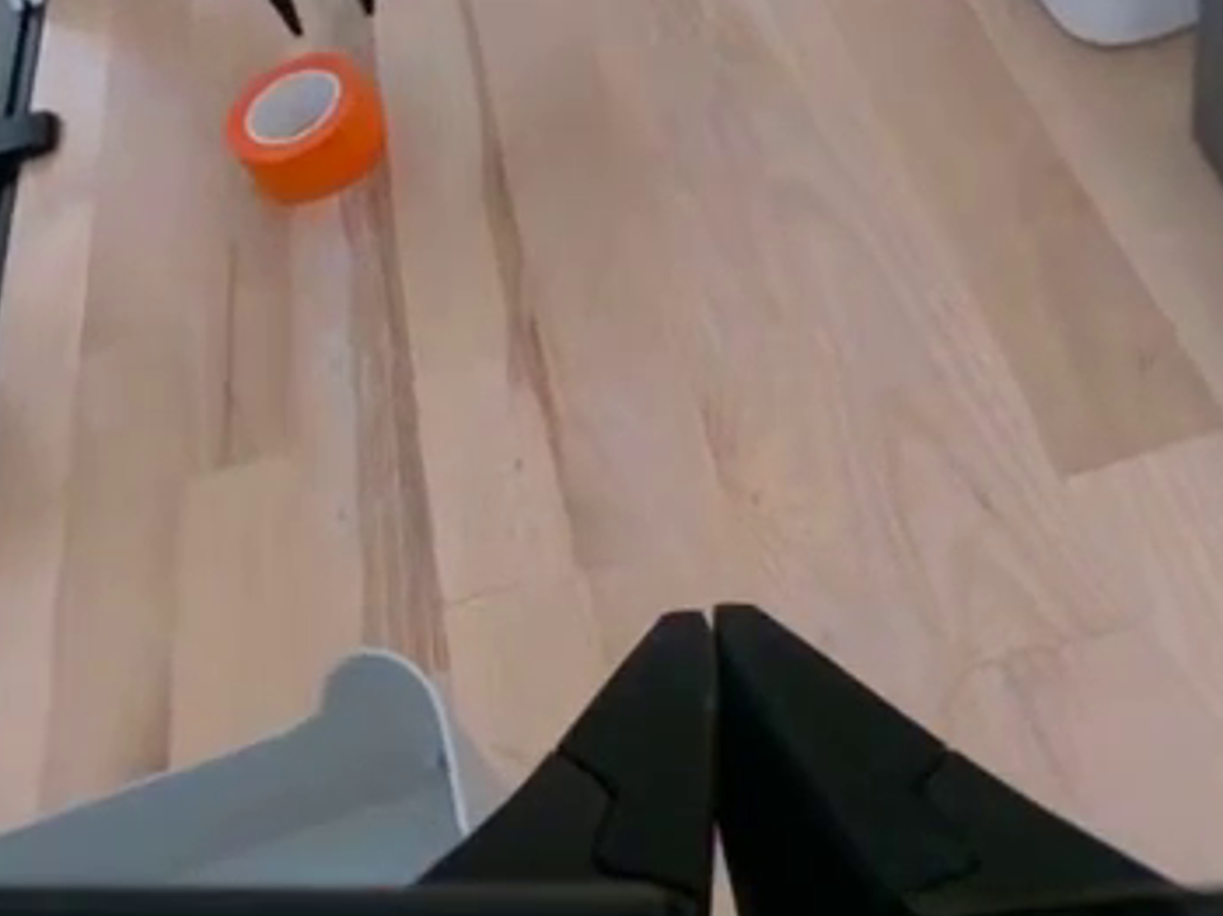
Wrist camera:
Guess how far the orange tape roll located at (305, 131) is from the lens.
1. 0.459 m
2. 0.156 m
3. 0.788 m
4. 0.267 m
1
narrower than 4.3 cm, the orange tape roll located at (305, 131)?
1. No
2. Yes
1
